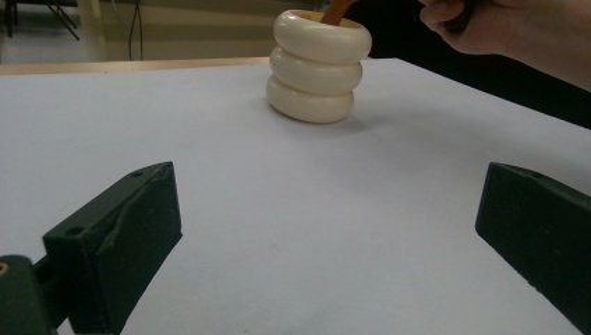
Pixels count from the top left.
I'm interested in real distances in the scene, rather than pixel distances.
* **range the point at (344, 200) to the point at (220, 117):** 0.155 m
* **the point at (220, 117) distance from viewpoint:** 0.304 m
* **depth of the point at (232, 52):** 1.551 m
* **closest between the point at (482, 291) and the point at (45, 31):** the point at (482, 291)
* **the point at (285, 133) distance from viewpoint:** 0.302 m
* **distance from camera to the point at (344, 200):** 0.229 m
